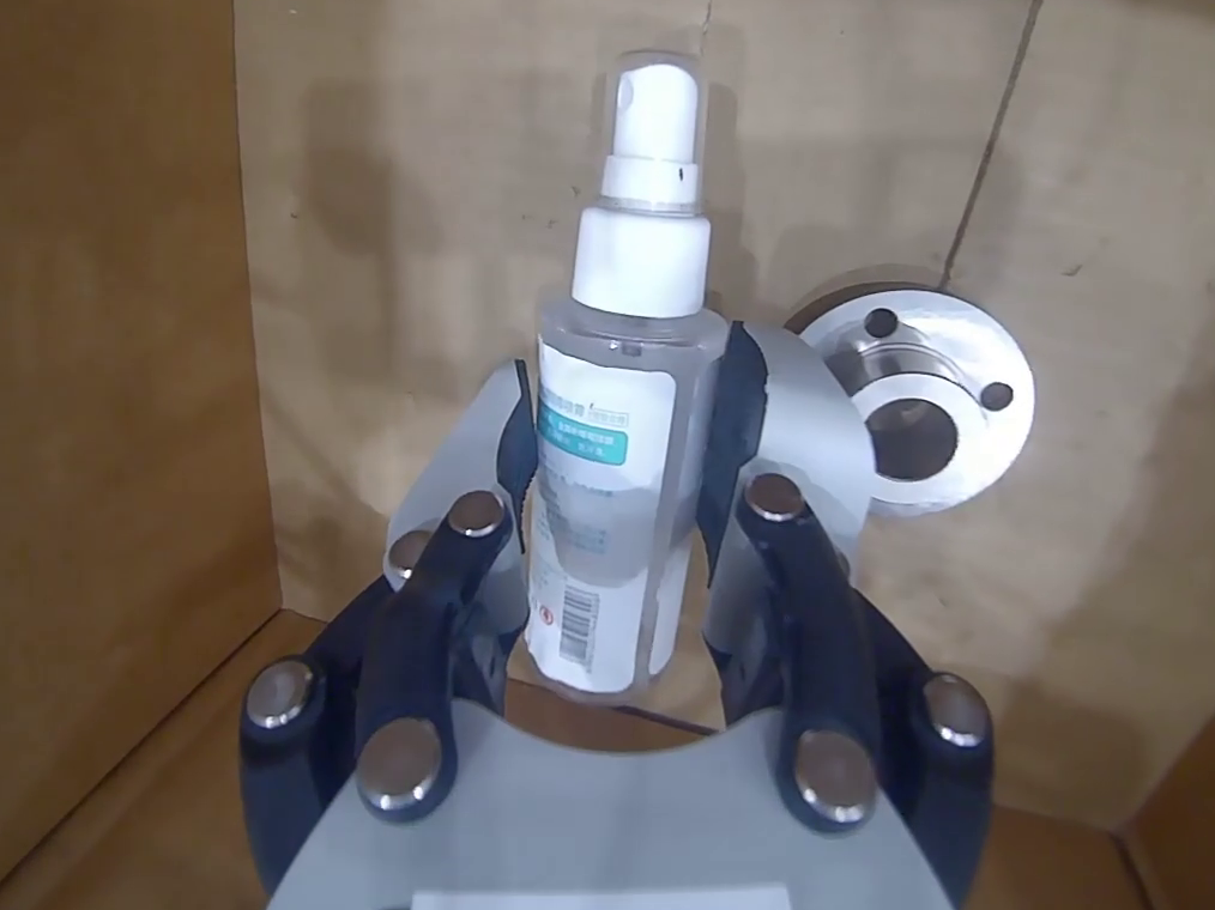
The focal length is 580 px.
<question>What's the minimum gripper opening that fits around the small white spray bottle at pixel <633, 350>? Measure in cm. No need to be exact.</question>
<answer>approx. 3 centimeters</answer>
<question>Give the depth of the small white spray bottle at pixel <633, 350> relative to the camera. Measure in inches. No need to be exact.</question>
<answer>approx. 4 inches</answer>
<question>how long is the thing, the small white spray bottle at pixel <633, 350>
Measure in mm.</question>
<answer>approx. 128 millimeters</answer>
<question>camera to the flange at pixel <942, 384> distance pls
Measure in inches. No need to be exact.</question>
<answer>approx. 5 inches</answer>
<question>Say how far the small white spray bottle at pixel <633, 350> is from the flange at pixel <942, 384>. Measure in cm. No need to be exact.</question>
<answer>approx. 7 centimeters</answer>
